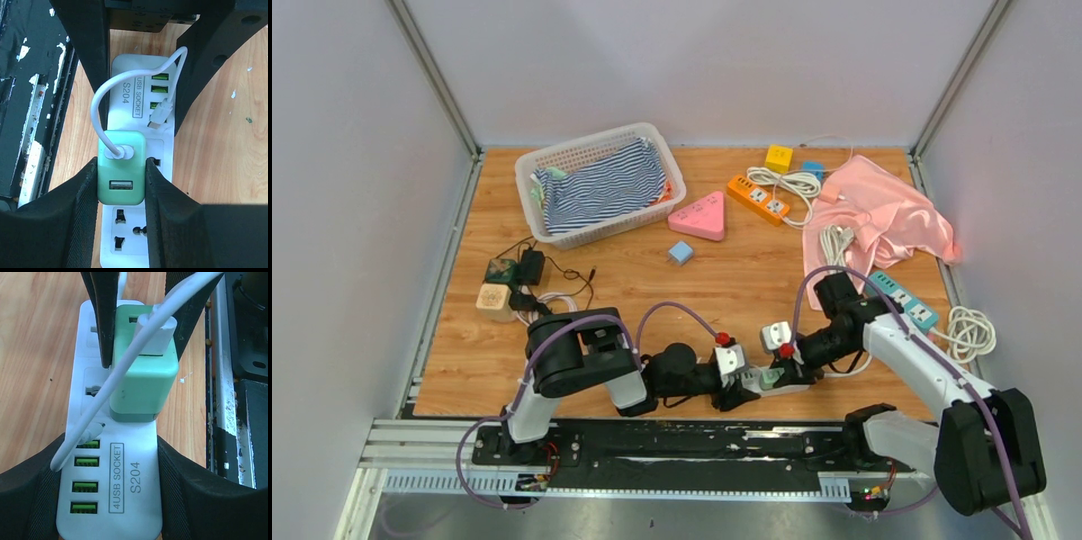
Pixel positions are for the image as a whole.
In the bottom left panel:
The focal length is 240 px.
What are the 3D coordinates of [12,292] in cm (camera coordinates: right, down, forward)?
(-11.0, -10.3, 20.9)

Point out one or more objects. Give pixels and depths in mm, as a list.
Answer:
- white power strip (135, 478): 116 mm

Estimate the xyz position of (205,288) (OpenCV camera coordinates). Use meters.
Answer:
(0.025, -0.042, 0.088)

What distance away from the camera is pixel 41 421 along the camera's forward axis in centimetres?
15.7

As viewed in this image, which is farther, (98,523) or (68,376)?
(68,376)

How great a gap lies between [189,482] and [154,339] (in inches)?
2.03

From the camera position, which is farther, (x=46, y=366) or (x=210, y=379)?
(x=210, y=379)

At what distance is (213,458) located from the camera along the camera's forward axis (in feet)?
0.56

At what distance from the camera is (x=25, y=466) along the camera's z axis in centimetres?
9.0

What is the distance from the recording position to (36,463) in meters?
0.09

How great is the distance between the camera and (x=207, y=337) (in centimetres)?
23.2

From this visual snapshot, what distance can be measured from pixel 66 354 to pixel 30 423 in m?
0.06

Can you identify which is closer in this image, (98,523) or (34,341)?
(98,523)

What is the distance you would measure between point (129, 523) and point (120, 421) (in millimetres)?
49

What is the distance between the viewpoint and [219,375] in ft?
0.68

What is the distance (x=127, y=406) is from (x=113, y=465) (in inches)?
1.18

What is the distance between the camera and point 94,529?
10.5cm

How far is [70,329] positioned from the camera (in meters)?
0.20
